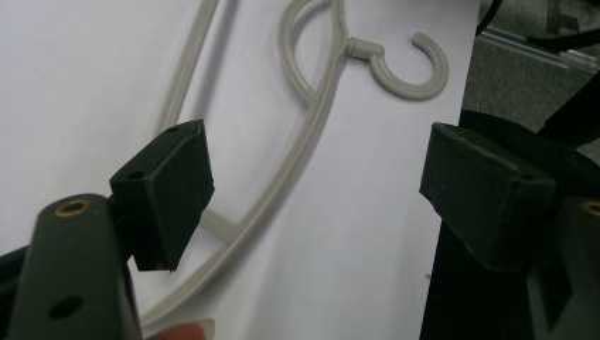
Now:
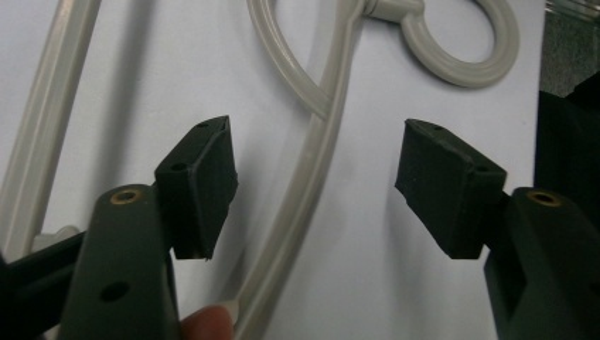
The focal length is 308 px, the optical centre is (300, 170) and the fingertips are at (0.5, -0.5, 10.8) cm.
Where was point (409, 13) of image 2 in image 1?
[374, 54]
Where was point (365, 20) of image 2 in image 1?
[348, 59]
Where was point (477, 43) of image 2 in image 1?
[423, 73]
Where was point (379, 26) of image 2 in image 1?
[357, 62]
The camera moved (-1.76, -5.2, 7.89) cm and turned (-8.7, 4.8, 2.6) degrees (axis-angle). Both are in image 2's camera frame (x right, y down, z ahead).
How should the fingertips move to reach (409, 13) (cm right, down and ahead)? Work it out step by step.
In image 1: (374, 54)
Lens distortion: small
Corrected for the turn = (374, 54) rotated by (8.7, -4.8, -2.6) degrees = (345, -4)
Disparity in x = 345 - 409 = -64 px
Pixels from centre = 345 - 300 = 45 px
Depth = (focal length × move right - pixels from centre × move ahead) / disparity = (308 × (-1.76) - 45 × 7.89) / (-64) = (-542.08 - 355.05) / (-64) = -897.13 / (-64) = 14.0 cm
Right of the camera = (x - centre x) × depth / focal length = (409 - 300) × 14.0 / 308 = 5.0 cm
Down from the camera = (y - centre y) × depth / focal length = (13 - 170) × 14.0 / 308 = -7.1 cm
Offset = (right, down, depth) - fingertips = (5.0, -7.1, 14.0) - (0.5, -0.5, 10.8) = (4.5, -6.6, 3.2) cm
Would closing now pinch that exact spot? no
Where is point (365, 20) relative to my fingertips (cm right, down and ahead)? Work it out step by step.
In image 1: (348, 59)
Lens distortion: small
Corrected for the turn = (348, 59) rotated by (8.7, -4.8, -2.6) degrees = (318, 2)
Disparity in x = 318 - 365 = -47 px
Pixels from centre = 318 - 300 = 18 px
Depth = (focal length × move right - pixels from centre × move ahead) / disparity = (308 × (-1.76) - 18 × 7.89) / (-47) = (-542.08 - 142.02) / (-47) = -684.1 / (-47) = 14.6 cm
Right of the camera = (x - centre x) × depth / focal length = (365 - 300) × 14.6 / 308 = 3.1 cm
Down from the camera = (y - centre y) × depth / focal length = (20 - 170) × 14.6 / 308 = -7.1 cm
Offset = (right, down, depth) - fingertips = (3.1, -7.1, 14.6) - (0.5, -0.5, 10.8) = (2.6, -6.6, 3.8) cm
Would closing now pinch that exact spot? no
